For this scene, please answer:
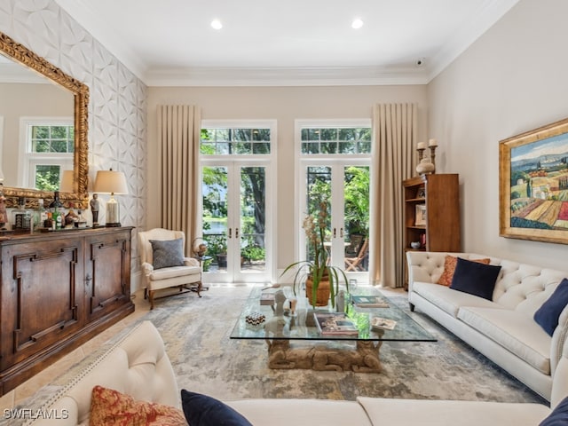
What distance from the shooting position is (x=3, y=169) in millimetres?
2479

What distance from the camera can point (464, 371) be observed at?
2283 millimetres

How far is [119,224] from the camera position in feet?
11.9

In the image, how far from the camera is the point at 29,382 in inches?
85.1

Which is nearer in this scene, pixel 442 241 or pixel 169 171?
pixel 442 241

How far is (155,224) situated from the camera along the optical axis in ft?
16.1

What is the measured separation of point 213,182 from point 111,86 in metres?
1.96

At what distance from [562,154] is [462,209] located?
59.4 inches

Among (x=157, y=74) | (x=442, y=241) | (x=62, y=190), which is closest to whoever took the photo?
(x=62, y=190)

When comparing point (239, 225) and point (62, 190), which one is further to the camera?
point (239, 225)

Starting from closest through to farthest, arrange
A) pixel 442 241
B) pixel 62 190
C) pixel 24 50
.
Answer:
pixel 24 50, pixel 62 190, pixel 442 241

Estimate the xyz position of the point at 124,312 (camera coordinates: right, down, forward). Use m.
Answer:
(-1.91, 1.20, 3.52)

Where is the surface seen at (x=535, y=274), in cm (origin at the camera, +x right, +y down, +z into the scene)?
(218, 54, 255)

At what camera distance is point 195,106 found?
16.0ft

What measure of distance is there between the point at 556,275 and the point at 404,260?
2445 millimetres

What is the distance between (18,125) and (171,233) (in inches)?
89.4

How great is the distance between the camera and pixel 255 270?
16.6 ft

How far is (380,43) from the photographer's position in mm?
4098

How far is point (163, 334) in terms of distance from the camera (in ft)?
9.86

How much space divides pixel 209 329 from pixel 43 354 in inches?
54.2

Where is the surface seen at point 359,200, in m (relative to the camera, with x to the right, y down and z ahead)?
(1.30, -0.22, 5.03)

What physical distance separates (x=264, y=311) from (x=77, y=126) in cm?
294

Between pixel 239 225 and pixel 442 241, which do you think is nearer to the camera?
pixel 442 241
